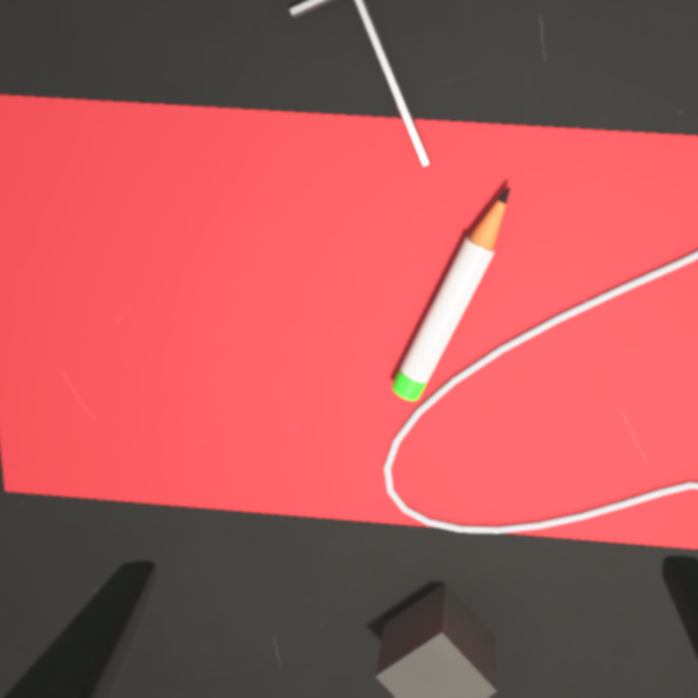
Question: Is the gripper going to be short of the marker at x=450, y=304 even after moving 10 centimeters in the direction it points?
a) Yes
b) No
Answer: a

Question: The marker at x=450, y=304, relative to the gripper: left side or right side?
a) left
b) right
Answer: b

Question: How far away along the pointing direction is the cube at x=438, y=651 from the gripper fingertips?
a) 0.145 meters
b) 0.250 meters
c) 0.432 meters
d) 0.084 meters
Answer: b

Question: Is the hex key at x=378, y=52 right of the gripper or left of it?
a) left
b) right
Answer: a

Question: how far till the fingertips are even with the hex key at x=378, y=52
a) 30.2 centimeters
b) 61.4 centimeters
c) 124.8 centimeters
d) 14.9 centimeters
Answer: a

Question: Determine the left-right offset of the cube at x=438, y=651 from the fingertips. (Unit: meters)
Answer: right 0.016 meters

